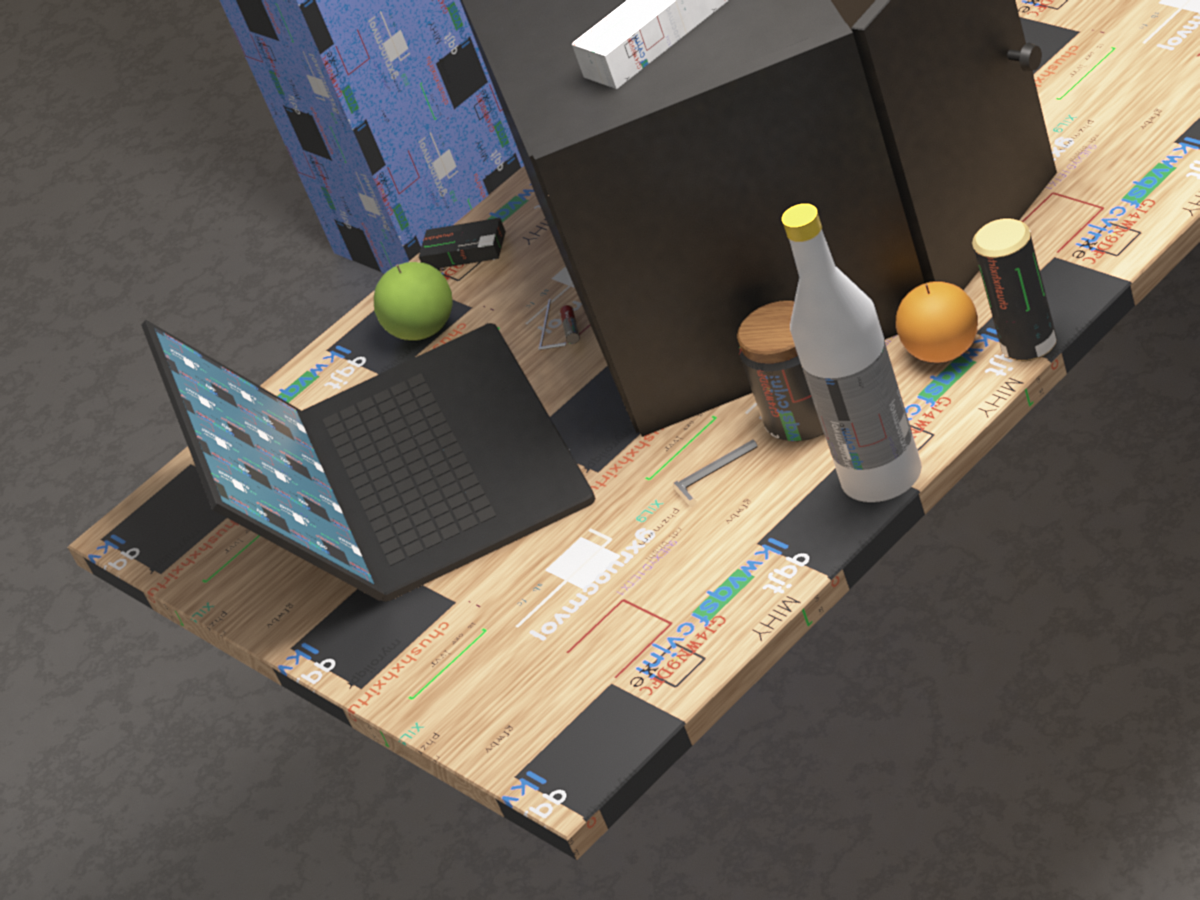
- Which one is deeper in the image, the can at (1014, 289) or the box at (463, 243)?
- The box
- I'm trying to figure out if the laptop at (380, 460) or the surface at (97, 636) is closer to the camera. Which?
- The laptop at (380, 460)
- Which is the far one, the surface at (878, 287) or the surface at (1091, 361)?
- The surface at (1091, 361)
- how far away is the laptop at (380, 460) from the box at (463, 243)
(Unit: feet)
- 1.1 feet
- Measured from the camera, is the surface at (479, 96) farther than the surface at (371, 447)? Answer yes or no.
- Yes
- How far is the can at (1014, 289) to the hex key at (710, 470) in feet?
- 1.1 feet
